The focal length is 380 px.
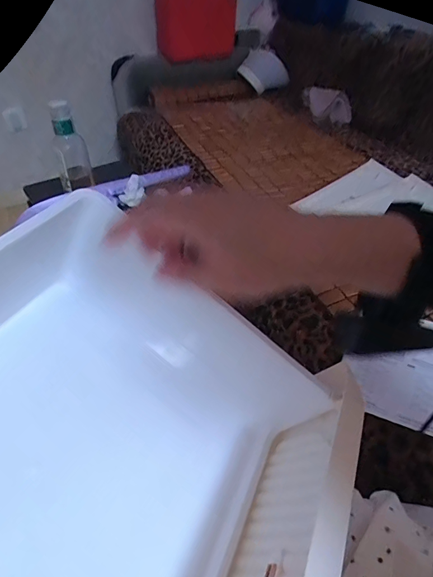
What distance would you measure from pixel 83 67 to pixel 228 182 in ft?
3.403

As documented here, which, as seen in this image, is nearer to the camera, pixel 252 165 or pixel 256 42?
pixel 252 165

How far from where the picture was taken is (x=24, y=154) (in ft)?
5.635

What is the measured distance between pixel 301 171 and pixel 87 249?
92.6 centimetres

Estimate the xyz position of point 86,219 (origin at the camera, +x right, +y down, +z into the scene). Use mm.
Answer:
(-103, -55, 299)

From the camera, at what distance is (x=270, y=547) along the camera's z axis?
285mm

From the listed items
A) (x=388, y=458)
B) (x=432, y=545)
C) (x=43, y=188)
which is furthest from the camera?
(x=43, y=188)

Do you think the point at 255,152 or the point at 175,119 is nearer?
the point at 255,152

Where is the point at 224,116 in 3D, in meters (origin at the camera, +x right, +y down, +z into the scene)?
(0.032, -0.683, 1.498)

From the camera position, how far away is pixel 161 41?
5.398 feet

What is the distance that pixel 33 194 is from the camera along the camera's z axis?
0.882 m

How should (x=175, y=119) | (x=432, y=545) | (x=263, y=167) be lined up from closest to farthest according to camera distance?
(x=432, y=545) < (x=263, y=167) < (x=175, y=119)

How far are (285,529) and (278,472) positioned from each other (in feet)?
0.192

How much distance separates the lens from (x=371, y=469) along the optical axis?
0.549 meters

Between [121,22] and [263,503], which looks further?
[121,22]

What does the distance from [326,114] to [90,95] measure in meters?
0.998

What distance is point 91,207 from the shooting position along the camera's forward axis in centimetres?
29.5

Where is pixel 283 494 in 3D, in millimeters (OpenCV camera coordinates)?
(56, 172, 316)

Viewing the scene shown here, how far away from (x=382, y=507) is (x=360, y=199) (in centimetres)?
71.6

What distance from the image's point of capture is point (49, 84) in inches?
62.87

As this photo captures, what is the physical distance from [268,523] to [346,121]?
4.642 ft

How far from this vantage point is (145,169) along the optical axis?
126.7 centimetres

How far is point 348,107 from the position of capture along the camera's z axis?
1.326 m
